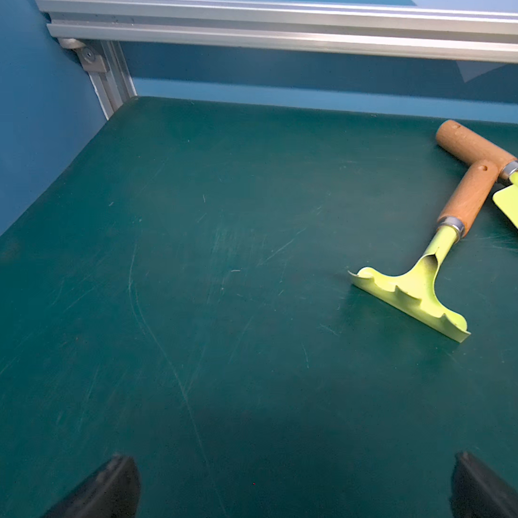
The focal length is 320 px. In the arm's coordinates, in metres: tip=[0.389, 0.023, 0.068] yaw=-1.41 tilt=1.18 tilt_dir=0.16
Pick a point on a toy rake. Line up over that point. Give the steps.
Toy rake: at (411, 300)
Going straight down, the gripper lands at: (295, 487)
Gap right in the picture ≈ 0.066 m
Gap up in the picture ≈ 0.082 m
Picture right, in the arm's axes = (cos(yaw), sin(yaw)) = (cos(-1.41), sin(-1.41)) = (0.160, -0.987)
Picture up, in the arm's axes = (-sin(yaw), cos(yaw)) = (0.987, 0.160)
Move = gap right * picture right + gap up * picture up = 0.066 * (0.160, -0.987) + 0.082 * (0.987, 0.160) = (0.091, -0.052) m
New position = tip + move = (0.389, 0.023) + (0.091, -0.052) = (0.480, -0.029) m
Distance to move = sqrt(0.091^2 + (-0.052)^2) = 0.105 m
Lined up before the move (within 0.02 m)? 0.105 >= 0.02, so no
